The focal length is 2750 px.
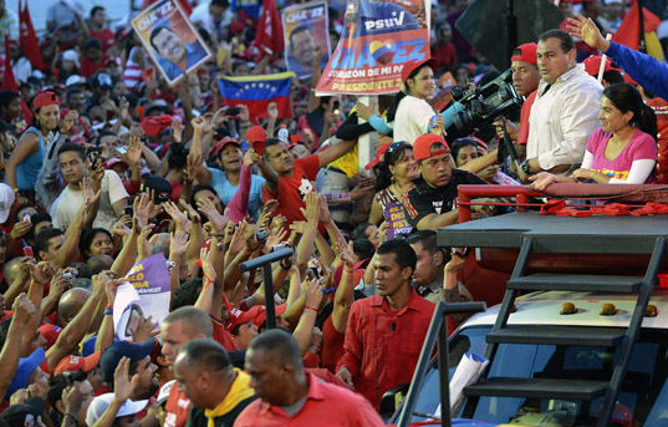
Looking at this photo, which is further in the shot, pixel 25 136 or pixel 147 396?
pixel 25 136

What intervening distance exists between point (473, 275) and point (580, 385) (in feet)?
14.6

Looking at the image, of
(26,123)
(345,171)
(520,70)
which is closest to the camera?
(520,70)

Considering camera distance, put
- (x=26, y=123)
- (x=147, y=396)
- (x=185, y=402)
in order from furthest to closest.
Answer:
(x=26, y=123) > (x=147, y=396) > (x=185, y=402)

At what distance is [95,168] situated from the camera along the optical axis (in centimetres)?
2593

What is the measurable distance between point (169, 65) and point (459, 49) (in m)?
12.2

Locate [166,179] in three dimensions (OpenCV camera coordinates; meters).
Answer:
(-1.62, -0.32, 26.48)

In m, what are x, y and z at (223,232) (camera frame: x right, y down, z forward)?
(-0.91, 0.15, 22.59)

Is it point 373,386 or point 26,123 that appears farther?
point 26,123

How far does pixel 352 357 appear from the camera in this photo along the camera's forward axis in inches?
673

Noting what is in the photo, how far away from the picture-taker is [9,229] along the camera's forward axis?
87.0 feet

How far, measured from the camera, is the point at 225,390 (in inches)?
482

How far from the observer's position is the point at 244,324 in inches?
722

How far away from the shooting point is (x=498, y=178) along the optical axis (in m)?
21.5

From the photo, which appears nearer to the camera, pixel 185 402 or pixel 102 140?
pixel 185 402

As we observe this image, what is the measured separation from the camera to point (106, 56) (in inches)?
1902

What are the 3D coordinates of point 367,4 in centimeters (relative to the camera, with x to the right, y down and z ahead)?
(32, -198, 2606)

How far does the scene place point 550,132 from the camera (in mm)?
19107

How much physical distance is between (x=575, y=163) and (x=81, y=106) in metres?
19.2

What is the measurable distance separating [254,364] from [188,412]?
1.65 meters

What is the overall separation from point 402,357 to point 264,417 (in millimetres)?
5292

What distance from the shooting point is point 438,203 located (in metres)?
20.6

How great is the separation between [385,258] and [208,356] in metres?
4.95
